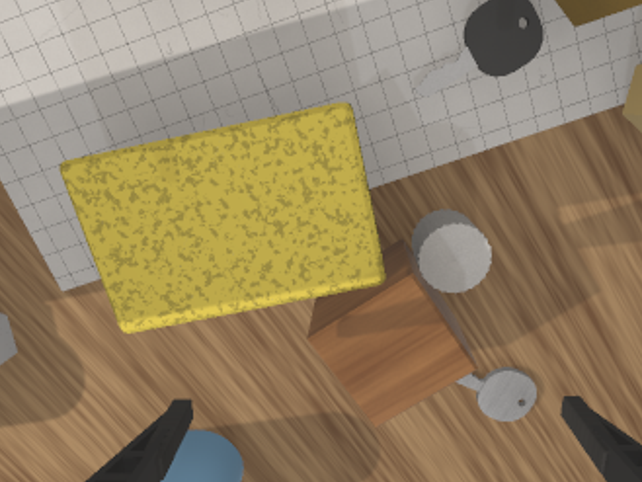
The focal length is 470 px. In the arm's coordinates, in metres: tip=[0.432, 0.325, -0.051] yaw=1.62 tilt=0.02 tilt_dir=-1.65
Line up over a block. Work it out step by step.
Block: at (391, 340)
Where the gripper would land: (375, 353)
Error right in the picture: about 0.005 m
Error up in the picture: about 0.005 m
Picture right, in the arm's axes = (cos(yaw), sin(yaw)) = (cos(1.62), sin(1.62)) = (-0.049, 0.999)
Picture up, in the arm's axes = (-sin(yaw), cos(yaw)) = (-0.999, -0.049)
Move = error right * picture right + error up * picture up = 0.005 * (-0.049, 0.999) + 0.005 * (-0.999, -0.049) = (-0.005, 0.005) m
Target = tip + move = (0.432, 0.325) + (-0.005, 0.005) = (0.427, 0.330) m
Length of the move = sqrt((-0.005)^2 + 0.005^2) = 0.007 m
Lined up to begin with (within 0.02 m)? 0.007 < 0.02, so yes
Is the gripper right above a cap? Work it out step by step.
Cap: at (451, 250)
Where the gripper would land: (375, 353)
Error right in the picture: about 0.029 m
Error up in the picture: about 0.032 m
Picture right, in the arm's axes = (cos(yaw), sin(yaw)) = (cos(1.62), sin(1.62)) = (-0.049, 0.999)
Picture up, in the arm's axes = (-sin(yaw), cos(yaw)) = (-0.999, -0.049)
Move = error right * picture right + error up * picture up = 0.029 * (-0.049, 0.999) + 0.032 * (-0.999, -0.049) = (-0.033, 0.027) m
Target = tip + move = (0.432, 0.325) + (-0.033, 0.027) = (0.399, 0.352) m
Length of the move = sqrt((-0.033)^2 + 0.027^2) = 0.043 m
Lined up (within 0.02 m)? 0.043 >= 0.02, so no
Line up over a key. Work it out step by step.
Key: at (502, 393)
Where the gripper would land: (375, 353)
Error right in the picture: about 0.062 m
Error up in the picture: about -0.045 m
Picture right, in the arm's axes = (cos(yaw), sin(yaw)) = (cos(1.62), sin(1.62)) = (-0.049, 0.999)
Picture up, in the arm's axes = (-sin(yaw), cos(yaw)) = (-0.999, -0.049)
Move = error right * picture right + error up * picture up = 0.062 * (-0.049, 0.999) + (-0.045) * (-0.999, -0.049) = (0.042, 0.064) m
Target = tip + move = (0.432, 0.325) + (0.042, 0.064) = (0.474, 0.389) m
Length of the move = sqrt(0.042^2 + 0.064^2) = 0.077 m
Lined up to begin with (within 0.02 m)? 0.077 >= 0.02, so no
